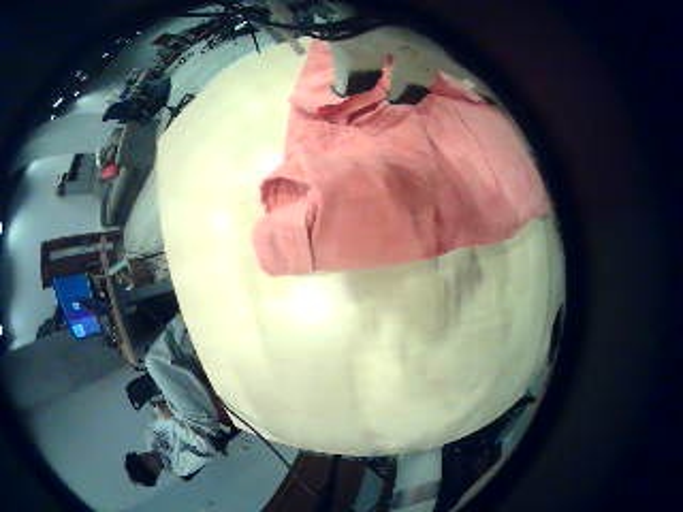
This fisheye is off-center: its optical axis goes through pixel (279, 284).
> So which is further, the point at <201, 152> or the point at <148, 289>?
The point at <148, 289>.
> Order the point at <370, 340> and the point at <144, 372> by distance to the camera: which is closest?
The point at <370, 340>.
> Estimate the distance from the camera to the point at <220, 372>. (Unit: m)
0.268 meters.
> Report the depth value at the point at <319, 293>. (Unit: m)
0.153 meters.
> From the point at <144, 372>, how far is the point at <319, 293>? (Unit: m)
1.769 meters.
